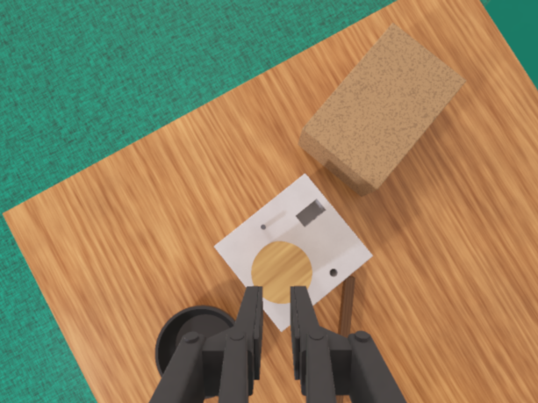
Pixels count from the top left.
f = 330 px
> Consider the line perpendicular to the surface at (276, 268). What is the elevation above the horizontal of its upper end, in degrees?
90
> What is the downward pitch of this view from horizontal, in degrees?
84
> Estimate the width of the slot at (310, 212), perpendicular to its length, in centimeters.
1.3
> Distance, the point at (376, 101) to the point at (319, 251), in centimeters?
14.3
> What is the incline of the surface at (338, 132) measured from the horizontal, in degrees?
0
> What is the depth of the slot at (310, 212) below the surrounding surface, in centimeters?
2.4
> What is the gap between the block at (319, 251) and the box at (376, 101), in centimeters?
2.8
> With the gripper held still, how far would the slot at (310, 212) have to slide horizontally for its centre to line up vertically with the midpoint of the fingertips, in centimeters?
6.1
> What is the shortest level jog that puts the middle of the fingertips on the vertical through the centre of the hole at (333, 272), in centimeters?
5.1
